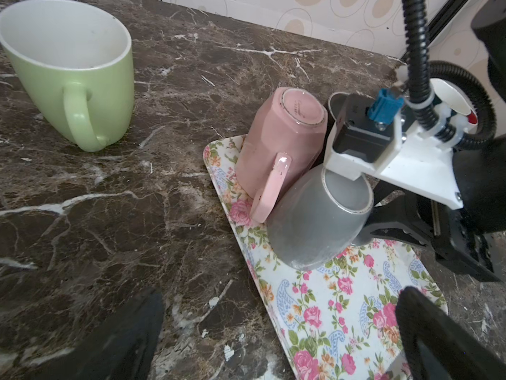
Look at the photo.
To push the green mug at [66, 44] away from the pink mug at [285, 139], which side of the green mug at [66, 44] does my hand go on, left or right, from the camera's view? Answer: right
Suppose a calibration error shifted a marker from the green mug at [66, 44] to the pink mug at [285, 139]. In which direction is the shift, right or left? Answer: right
